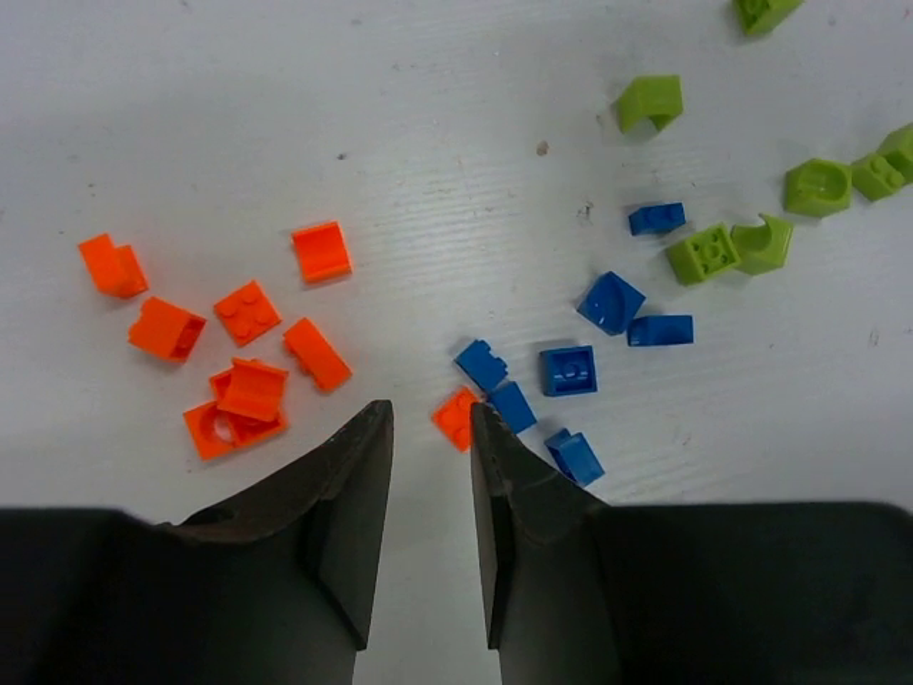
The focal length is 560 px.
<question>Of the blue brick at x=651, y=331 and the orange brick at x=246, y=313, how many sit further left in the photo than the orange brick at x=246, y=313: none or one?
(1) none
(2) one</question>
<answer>1</answer>
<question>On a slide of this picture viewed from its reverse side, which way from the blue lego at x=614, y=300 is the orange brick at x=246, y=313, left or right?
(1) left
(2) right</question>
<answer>2</answer>
